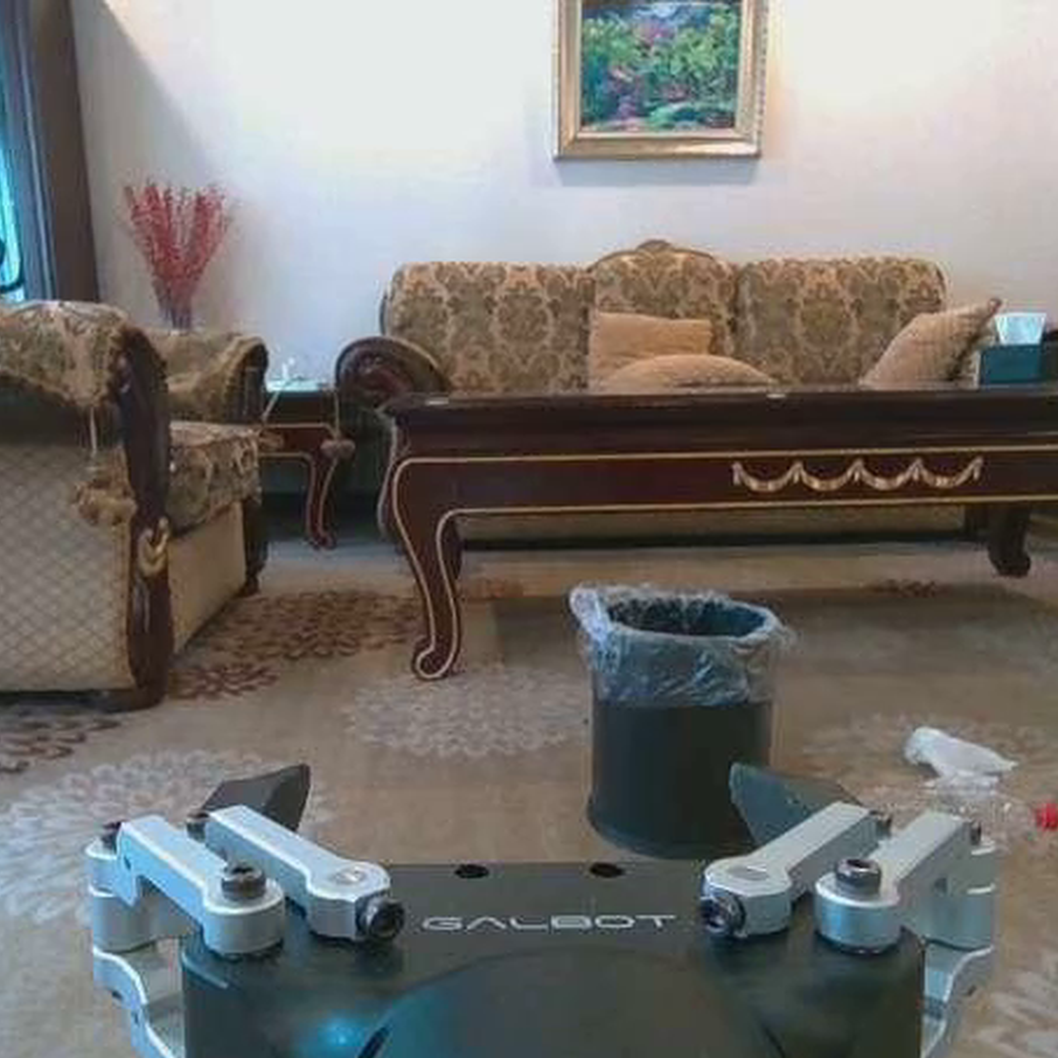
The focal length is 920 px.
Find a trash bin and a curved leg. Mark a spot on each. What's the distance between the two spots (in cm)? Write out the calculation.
Trash bin: pixel (683, 664), depth ≈ 101.5 cm
Curved leg: pixel (1010, 524), depth ≈ 233.3 cm
Difference in the image plane ≈ 116.6 cm
Depth difference = 233.3 - 101.5 = 131.8 cm
Distance = √(difference in the image plane² + depth difference²) = √(116.6² + 131.8²) = 176.0 cm
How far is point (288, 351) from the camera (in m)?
3.618
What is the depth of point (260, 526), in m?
2.375
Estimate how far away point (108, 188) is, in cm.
353.0
